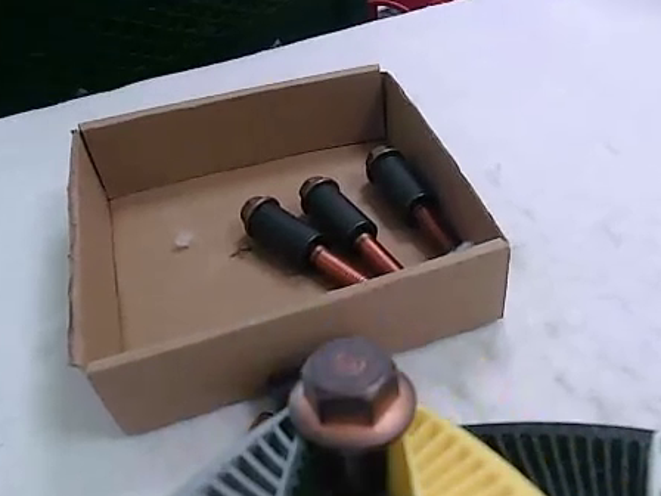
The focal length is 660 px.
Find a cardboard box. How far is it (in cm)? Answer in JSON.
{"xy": [148, 357], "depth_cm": 23.1}
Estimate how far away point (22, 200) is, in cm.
33.8
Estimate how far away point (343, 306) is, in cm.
24.9
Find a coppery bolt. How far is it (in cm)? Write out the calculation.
Location: (347, 377)
Edge pixels: (301, 380), (397, 380)
Apparent size = 397 - 301 = 96 px
Real size ~ 1.6 cm
Depth = focal length * real size / apparent size = 660 * 1.6 / 96 = 11.0 cm
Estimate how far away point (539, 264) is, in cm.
30.0
